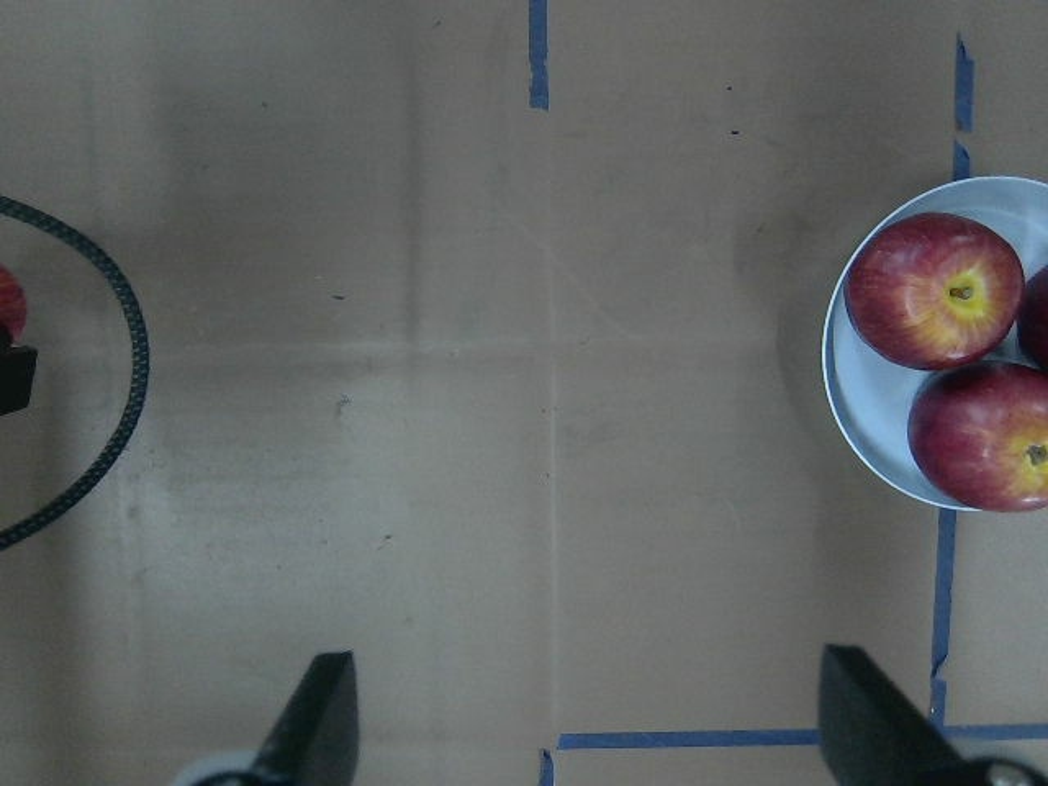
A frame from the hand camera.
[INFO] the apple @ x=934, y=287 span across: 7.7 cm.
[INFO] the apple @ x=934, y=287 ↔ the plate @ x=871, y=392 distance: 8.2 cm.
